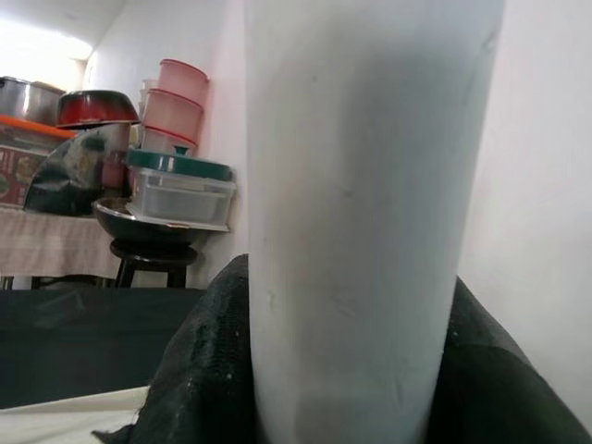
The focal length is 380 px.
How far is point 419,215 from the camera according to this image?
0.060 meters

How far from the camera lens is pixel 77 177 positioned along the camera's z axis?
1141 millimetres

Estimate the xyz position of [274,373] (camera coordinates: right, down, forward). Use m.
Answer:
(-0.004, 0.024, 0.059)

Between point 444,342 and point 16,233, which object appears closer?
point 444,342

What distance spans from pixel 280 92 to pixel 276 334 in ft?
0.127

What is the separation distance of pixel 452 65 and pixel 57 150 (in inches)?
51.03

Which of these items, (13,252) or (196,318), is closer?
(196,318)

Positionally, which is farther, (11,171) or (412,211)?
(11,171)

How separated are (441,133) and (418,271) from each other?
22 millimetres

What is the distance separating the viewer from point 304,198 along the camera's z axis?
0.201 ft

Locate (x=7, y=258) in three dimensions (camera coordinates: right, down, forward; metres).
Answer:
(-0.852, 0.109, 1.079)

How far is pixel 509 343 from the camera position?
0.066m

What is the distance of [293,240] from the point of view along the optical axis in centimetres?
6.2

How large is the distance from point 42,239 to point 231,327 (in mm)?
1297

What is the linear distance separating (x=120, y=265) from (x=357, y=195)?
115.2 centimetres

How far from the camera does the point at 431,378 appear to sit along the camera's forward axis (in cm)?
6.1

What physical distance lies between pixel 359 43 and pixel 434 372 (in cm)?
5.3

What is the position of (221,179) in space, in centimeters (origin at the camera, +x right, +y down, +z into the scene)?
(-22.7, -11.5, 105.9)

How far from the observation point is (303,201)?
61mm

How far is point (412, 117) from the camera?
58 mm

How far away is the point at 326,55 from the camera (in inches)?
2.27
